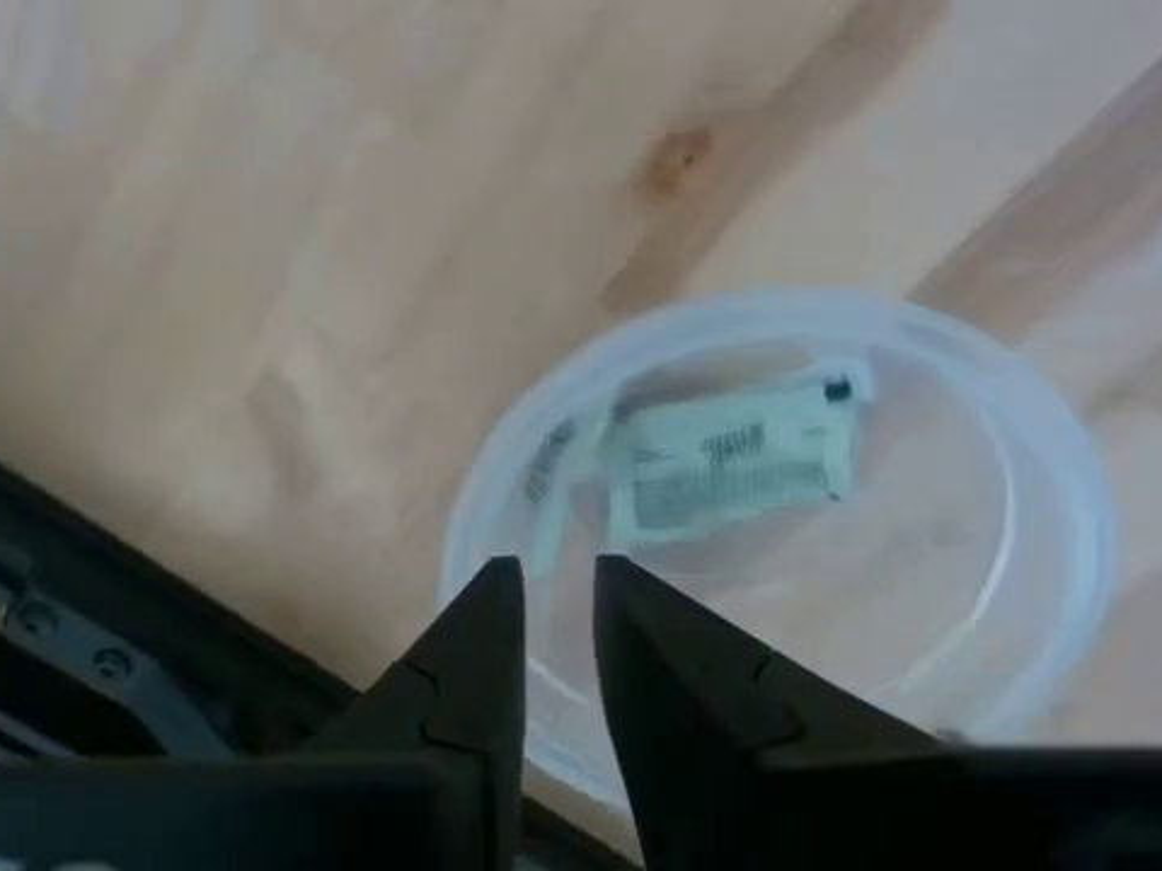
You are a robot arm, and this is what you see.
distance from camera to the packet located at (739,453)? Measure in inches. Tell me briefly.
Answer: The depth of the packet located at (739,453) is 6.6 in.
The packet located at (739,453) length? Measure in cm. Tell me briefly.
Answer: The overall length of the packet located at (739,453) works out to 5.7 cm.
